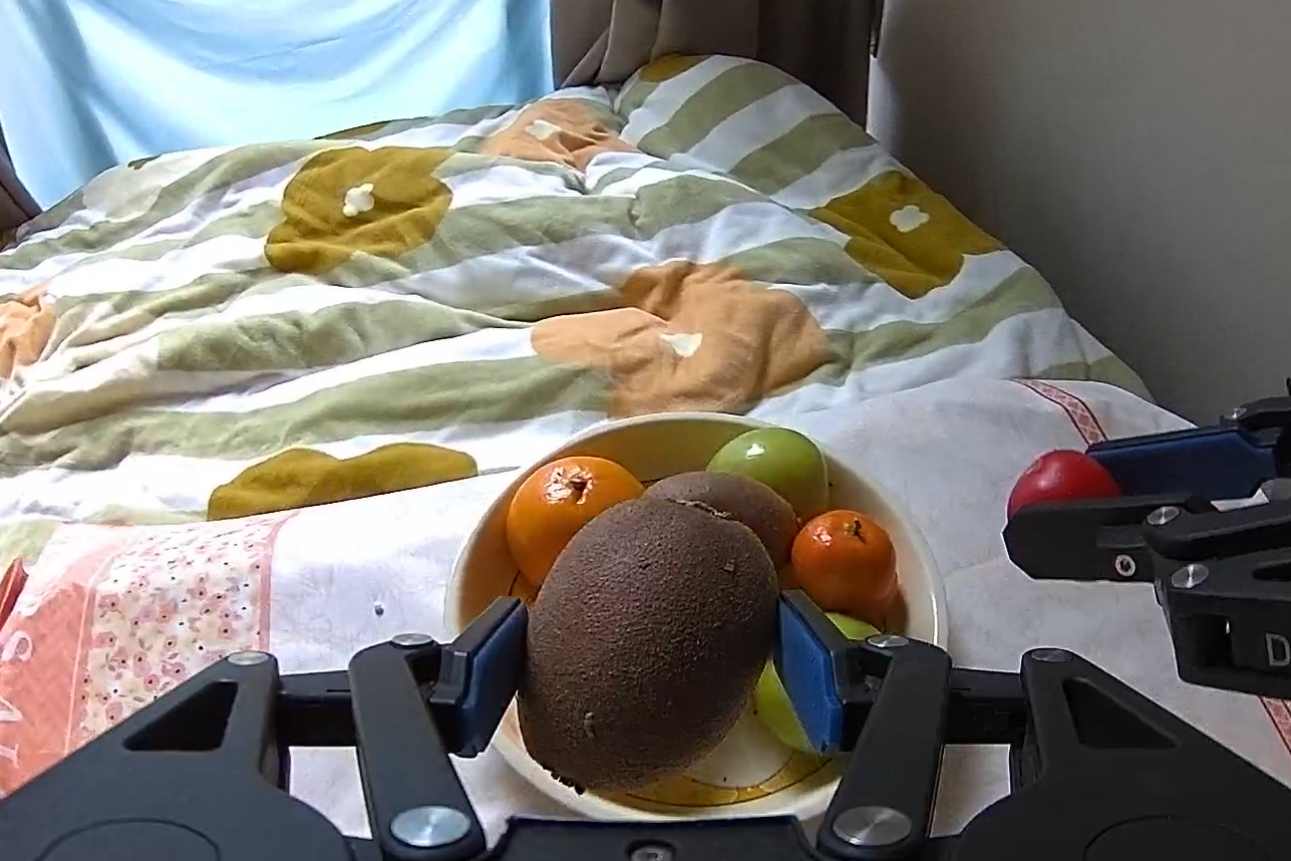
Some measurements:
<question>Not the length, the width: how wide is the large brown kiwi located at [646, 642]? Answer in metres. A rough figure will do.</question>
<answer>Approximately 0.05 m</answer>
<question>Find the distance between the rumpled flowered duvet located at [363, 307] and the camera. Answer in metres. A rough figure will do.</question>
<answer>Approximately 0.75 m</answer>
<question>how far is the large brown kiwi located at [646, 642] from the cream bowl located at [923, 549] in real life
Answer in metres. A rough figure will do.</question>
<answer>Approximately 0.21 m</answer>
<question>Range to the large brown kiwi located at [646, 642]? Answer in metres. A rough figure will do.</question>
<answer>Approximately 0.13 m</answer>
